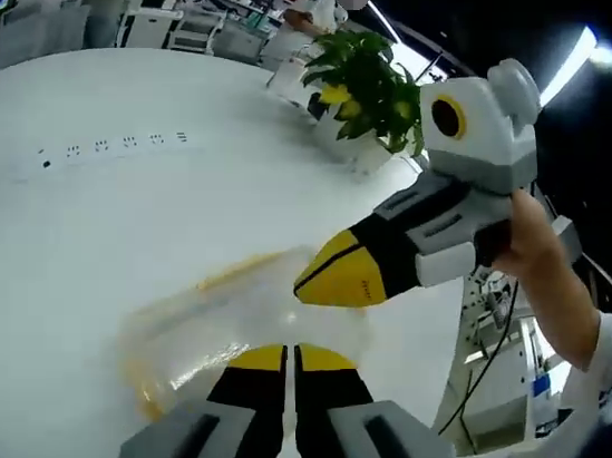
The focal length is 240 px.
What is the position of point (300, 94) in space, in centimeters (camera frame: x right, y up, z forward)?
(-1.3, 46.6, 72.1)

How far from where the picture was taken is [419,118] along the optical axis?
424 millimetres

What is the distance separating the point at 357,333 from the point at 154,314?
233 mm

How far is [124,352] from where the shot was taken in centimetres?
12.1

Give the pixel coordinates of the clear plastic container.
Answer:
(217, 318)

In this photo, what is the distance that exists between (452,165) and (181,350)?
240 millimetres

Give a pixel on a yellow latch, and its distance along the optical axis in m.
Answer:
(231,275), 0.222 m

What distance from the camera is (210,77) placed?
51.2 centimetres

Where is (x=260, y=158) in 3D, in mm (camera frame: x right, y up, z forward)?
(-77, 120, 386)

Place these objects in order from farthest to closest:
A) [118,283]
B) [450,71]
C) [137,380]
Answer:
[450,71] > [118,283] > [137,380]

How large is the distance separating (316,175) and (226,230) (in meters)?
0.257

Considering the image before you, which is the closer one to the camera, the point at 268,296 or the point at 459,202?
the point at 459,202

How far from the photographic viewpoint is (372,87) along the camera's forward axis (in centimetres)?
39.7

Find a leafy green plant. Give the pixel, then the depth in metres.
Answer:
(368, 87), 0.399 metres

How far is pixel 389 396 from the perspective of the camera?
236 millimetres

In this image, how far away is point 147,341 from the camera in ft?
0.458

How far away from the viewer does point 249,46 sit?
1.942 metres

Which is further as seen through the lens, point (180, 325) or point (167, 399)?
point (180, 325)

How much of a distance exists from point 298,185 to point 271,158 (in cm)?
7.0

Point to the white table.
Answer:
(73, 226)

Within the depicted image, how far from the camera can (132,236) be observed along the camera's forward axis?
18.1 cm
